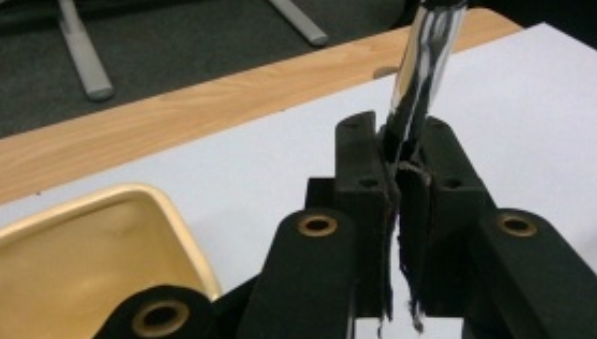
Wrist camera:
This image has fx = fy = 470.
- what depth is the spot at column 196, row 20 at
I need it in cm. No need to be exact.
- about 174 cm
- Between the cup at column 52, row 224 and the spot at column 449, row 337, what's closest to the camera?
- the cup at column 52, row 224
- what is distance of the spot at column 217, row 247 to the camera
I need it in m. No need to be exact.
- about 0.32 m
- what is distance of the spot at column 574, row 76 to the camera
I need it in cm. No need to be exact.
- about 49 cm
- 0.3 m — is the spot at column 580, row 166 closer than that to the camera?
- no
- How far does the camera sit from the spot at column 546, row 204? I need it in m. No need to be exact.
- about 0.36 m
